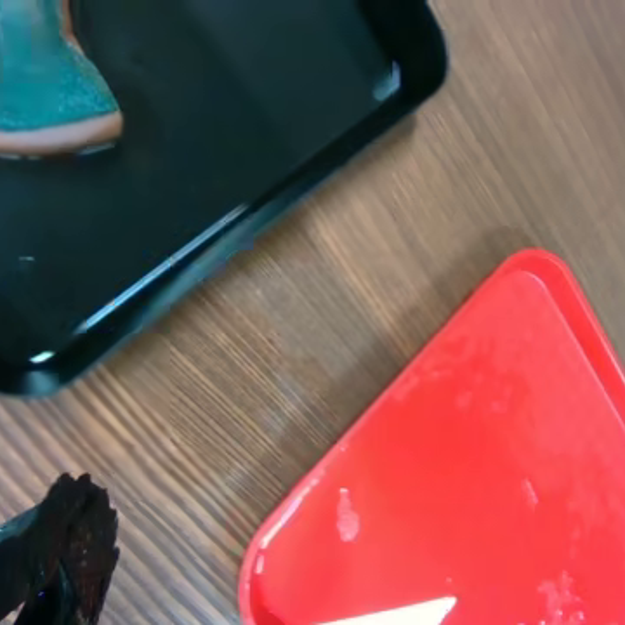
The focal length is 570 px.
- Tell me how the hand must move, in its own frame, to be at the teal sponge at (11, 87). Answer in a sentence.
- Shift 5.5 inches to the left, 2.2 inches up and 5.9 inches forward.
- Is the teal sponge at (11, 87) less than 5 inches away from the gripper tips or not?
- No.
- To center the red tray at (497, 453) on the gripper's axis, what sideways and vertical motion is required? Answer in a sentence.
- Aligning the claw with the red tray at (497, 453) in the gripper's own frame takes 2.8 inches to the right and 7.2 inches down.
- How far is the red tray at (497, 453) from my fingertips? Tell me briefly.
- roughly 12.0 inches
